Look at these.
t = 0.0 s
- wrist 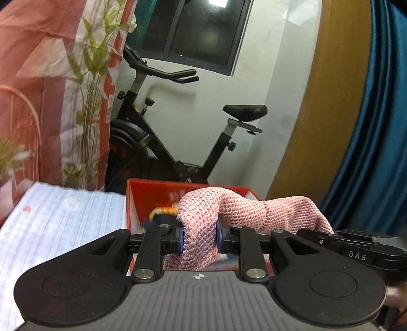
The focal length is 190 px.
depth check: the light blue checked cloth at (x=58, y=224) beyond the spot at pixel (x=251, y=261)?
Yes.
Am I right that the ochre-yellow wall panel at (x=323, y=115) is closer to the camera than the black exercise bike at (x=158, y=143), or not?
Yes.
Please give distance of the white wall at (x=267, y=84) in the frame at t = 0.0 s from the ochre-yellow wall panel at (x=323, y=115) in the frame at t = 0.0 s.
I get 64.2 cm.
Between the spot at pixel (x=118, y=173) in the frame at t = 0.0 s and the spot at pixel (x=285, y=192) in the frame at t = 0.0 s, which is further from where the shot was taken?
The spot at pixel (x=118, y=173) in the frame at t = 0.0 s is deeper.
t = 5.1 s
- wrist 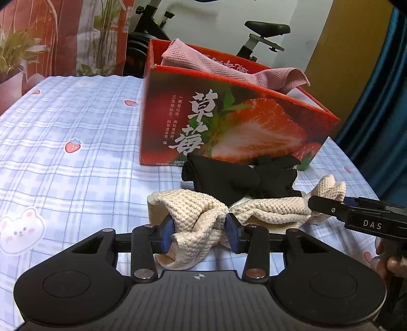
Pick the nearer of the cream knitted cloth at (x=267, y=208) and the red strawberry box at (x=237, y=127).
It's the cream knitted cloth.
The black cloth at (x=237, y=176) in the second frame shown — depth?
It's about 20.4 cm away.
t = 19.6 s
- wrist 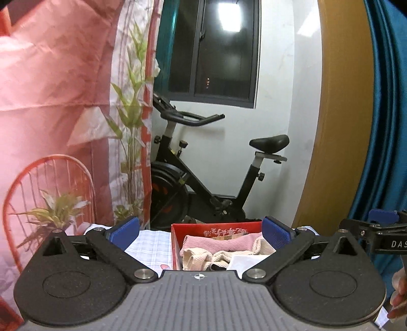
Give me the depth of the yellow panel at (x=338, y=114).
Maybe 66.6 cm.
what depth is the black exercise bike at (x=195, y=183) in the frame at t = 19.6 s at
It's about 124.9 cm away.
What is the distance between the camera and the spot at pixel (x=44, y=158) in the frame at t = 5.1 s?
About 19.6 cm from the camera.
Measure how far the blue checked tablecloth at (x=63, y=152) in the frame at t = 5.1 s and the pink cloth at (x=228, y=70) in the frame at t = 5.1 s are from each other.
The distance is about 31.6 cm.
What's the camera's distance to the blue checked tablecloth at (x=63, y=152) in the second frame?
The depth is 21.4 cm.
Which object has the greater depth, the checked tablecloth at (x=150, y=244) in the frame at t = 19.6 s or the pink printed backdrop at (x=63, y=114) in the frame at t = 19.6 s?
That would be the checked tablecloth.
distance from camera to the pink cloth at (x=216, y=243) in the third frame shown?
Approximately 47.6 cm.
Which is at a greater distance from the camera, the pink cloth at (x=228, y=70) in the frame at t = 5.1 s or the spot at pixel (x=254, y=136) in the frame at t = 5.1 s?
My answer is the pink cloth at (x=228, y=70) in the frame at t = 5.1 s.
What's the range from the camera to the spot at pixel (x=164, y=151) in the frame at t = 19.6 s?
Roughly 122.1 cm.
